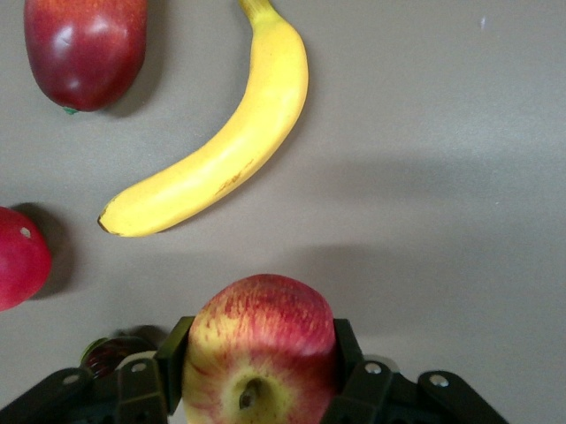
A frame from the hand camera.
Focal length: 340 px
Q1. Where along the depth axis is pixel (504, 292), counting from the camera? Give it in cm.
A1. 25.3 cm from the camera.

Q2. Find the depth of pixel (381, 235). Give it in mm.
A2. About 251 mm.

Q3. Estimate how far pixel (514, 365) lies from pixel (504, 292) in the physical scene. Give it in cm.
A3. ~5.9 cm

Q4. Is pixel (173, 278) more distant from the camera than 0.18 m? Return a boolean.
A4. True

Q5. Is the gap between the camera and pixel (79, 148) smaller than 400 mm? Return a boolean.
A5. True

